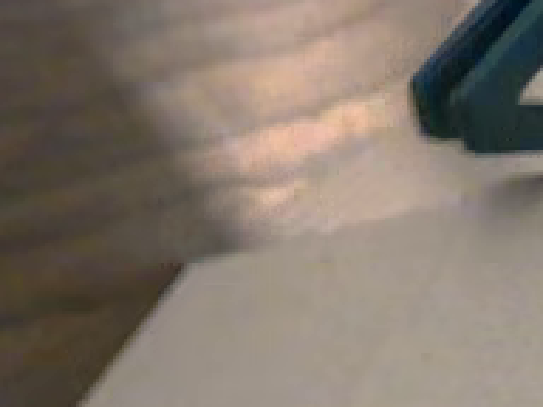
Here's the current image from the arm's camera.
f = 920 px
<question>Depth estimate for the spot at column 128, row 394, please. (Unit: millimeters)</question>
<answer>223 mm</answer>
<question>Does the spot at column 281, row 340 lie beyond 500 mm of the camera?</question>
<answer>no</answer>
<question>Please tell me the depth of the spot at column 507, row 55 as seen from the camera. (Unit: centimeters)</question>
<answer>19.2 cm</answer>
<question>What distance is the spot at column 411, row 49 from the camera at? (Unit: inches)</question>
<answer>17.4 in</answer>
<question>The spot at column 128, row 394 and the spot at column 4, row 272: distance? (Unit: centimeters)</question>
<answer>4.9 cm</answer>
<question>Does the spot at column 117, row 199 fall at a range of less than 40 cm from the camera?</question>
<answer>yes</answer>
